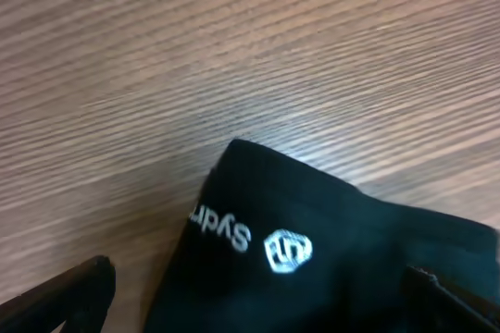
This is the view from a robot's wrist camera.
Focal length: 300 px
Prompt: Which vertical adjustment, up or down in the camera picture, aims the jaws straight at the fabric at pixel 310,281?
Response: down

Prompt: how far do I still have to push forward to be even with the fabric at pixel 310,281
Response: around 2.8 centimetres

Prompt: How far to the side of the end effector does the fabric at pixel 310,281 lie?
Response: 2.4 centimetres to the right

